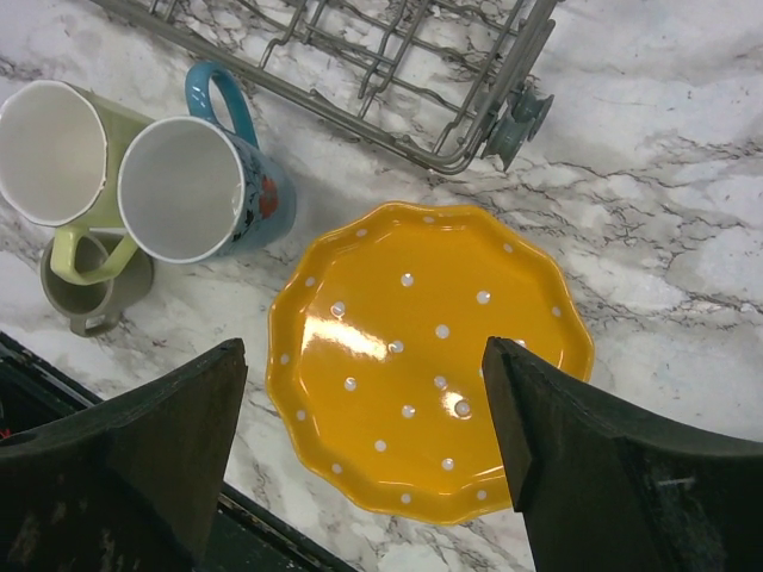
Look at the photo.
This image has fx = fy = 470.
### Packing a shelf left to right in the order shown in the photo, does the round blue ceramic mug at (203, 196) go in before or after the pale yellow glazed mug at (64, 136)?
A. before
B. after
B

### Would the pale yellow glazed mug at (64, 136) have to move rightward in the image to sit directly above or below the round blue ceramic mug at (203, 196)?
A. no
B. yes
B

